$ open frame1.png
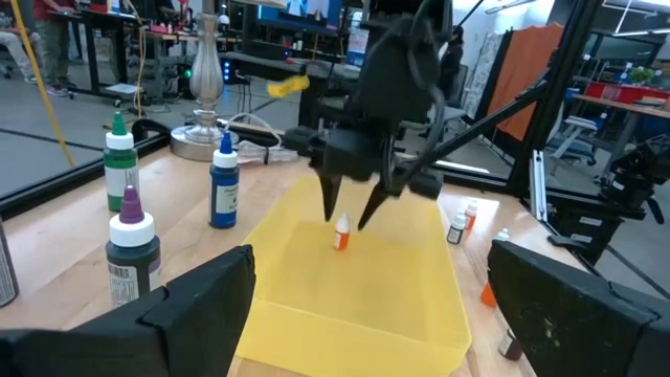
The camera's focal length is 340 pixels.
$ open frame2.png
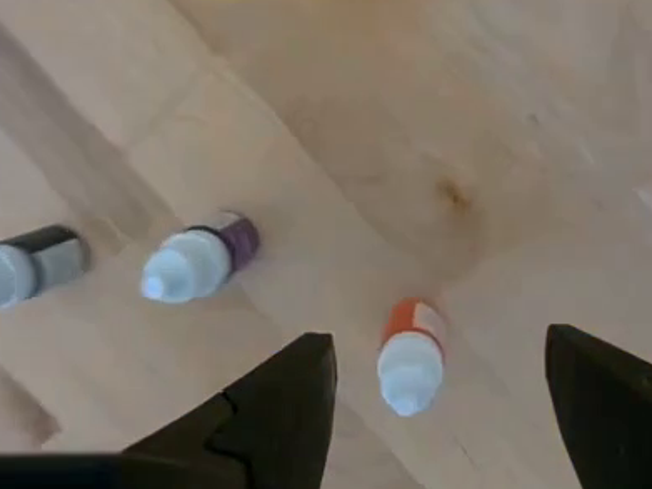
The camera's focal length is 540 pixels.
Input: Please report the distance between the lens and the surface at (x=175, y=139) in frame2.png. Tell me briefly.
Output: About 6.7 in from the camera.
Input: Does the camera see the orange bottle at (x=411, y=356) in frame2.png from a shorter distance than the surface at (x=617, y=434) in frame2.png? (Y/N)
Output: N
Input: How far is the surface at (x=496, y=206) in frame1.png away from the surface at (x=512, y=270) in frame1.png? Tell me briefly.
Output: Estimated: 24.6 in.
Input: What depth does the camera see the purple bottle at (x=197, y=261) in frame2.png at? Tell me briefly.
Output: Roughly 5.4 in.
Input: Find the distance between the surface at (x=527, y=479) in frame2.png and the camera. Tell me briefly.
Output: That's 6.9 in.
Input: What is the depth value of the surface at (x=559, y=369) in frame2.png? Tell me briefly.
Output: Estimated at 3.7 in.
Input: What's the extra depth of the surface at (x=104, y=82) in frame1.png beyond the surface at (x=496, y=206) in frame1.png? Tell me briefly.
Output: The surface at (x=104, y=82) in frame1.png is 119.7 in farther back.
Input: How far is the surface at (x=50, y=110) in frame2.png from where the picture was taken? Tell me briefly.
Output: Roughly 7.0 in from the viewpoint.
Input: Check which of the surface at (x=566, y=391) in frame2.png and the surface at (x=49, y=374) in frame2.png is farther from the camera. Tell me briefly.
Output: The surface at (x=49, y=374) in frame2.png, by depth.
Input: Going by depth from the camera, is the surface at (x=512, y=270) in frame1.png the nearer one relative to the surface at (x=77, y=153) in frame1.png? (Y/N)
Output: Y
